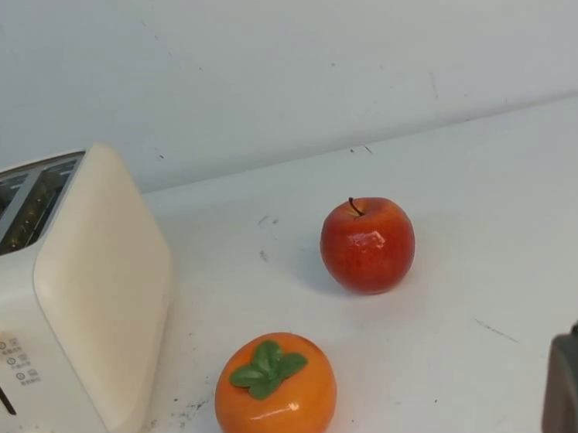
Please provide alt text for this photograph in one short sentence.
A red apple and an orange persimmon rest on a white surface beside a white appliance.

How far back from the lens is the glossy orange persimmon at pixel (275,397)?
446mm

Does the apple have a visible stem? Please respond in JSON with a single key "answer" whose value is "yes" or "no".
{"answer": "yes"}

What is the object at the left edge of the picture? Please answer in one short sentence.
It is a white appliance with a dark slot on top, which appears to be a toaster.

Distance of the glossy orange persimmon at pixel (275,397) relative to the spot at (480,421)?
134mm

